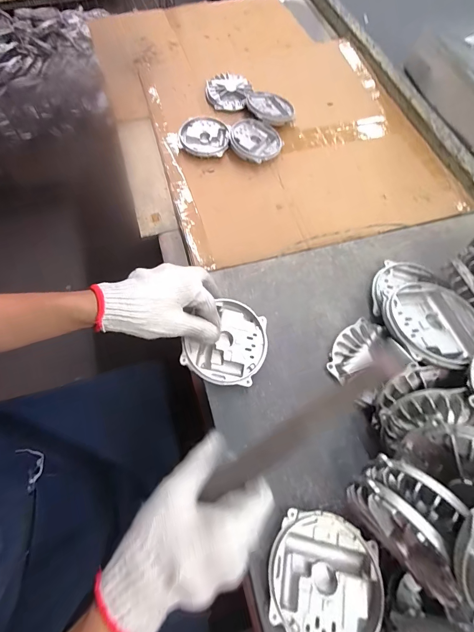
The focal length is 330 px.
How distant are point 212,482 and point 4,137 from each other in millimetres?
1408

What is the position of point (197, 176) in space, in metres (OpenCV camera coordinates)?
(-0.084, -0.294, 0.636)

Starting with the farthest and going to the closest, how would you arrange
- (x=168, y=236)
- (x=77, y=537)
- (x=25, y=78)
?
(x=25, y=78) > (x=168, y=236) > (x=77, y=537)

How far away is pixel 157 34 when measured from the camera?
2.489 ft

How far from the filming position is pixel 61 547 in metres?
0.440

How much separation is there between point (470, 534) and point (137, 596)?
0.841 feet

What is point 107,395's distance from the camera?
0.546 metres

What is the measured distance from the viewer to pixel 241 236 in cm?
59.5

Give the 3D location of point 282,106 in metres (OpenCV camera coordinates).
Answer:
(0.100, -0.479, 0.693)

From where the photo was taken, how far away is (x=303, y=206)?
64.5 cm

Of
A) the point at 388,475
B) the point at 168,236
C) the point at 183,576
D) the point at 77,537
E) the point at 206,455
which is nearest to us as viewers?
the point at 183,576

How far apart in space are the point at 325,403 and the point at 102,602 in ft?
0.759

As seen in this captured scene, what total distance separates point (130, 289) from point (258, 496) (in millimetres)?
224

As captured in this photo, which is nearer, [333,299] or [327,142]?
[333,299]

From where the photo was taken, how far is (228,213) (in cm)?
61.6

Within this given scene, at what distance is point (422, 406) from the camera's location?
1.314 feet

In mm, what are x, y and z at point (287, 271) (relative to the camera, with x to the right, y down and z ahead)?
(74, -77, 511)

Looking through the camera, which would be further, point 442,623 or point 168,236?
point 168,236

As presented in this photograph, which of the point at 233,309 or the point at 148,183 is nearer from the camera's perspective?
the point at 233,309

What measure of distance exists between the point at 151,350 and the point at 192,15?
3.053 feet

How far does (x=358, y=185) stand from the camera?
683mm

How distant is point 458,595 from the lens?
0.323 meters

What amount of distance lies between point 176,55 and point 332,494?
0.998 metres
